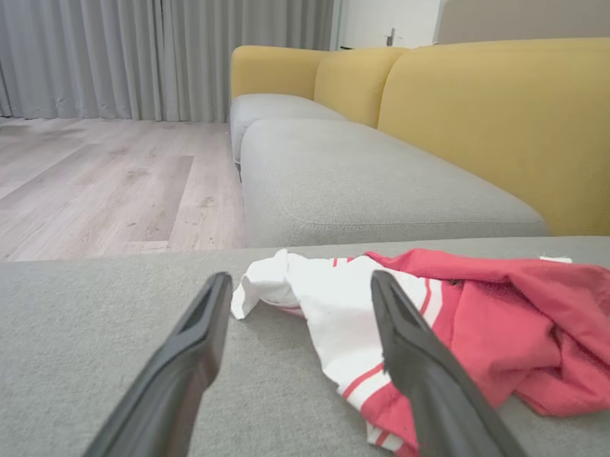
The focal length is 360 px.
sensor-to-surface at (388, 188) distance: 2 feet
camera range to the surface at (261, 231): 2 feet
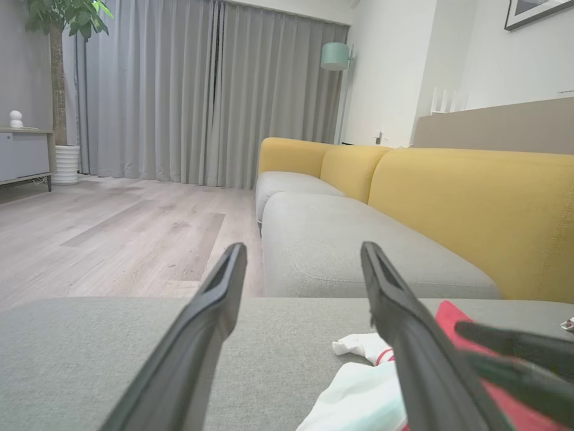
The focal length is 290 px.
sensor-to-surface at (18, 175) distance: 7 feet
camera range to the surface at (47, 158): 8 feet
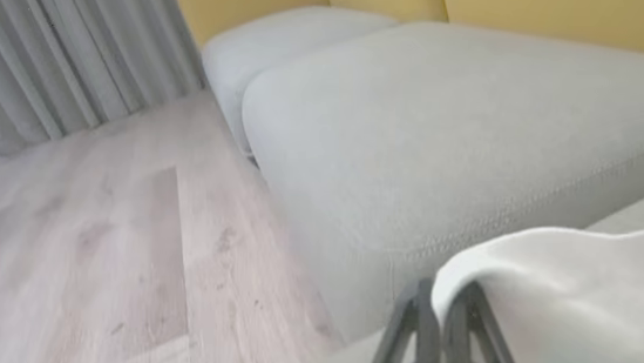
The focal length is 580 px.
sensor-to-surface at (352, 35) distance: 5 feet
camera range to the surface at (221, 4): 9 feet
